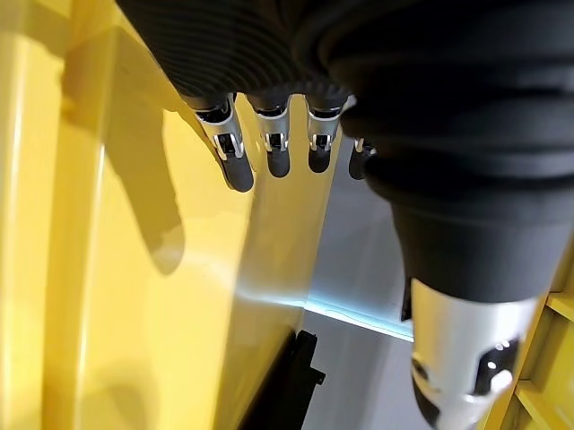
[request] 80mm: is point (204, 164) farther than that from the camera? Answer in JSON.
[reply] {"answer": true}
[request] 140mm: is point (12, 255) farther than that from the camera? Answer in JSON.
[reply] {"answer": false}
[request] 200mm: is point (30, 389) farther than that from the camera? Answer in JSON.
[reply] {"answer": false}
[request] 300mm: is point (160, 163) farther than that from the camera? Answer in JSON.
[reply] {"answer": false}
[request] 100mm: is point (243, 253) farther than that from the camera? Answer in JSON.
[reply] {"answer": true}
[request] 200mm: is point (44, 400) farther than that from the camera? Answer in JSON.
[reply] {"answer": false}
